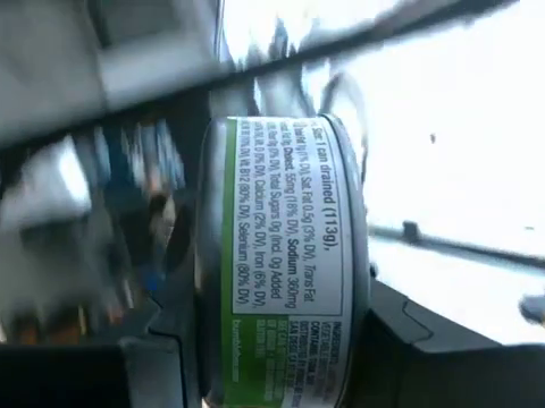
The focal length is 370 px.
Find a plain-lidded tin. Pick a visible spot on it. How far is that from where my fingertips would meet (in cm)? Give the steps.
Where the fingertips would meet: pixel (267, 269), depth: about 10.9 cm
Plain-lidded tin: pixel (283, 278), depth: about 7.2 cm
Forward = object depth - fingertip depth = 7.2 - 10.9 = -3.7 cm
Right of the fingertips: about 0.0 cm
Down from the fingertips: about -0.4 cm
Total distance = sqrt(forward^2 + right^2 + down^2) = sqrt((-3.7)^2 + 0.0^2 + (-0.4)^2) = 3.7 cm
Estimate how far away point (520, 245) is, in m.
1.558
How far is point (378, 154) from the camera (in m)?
3.230
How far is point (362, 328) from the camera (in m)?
0.072
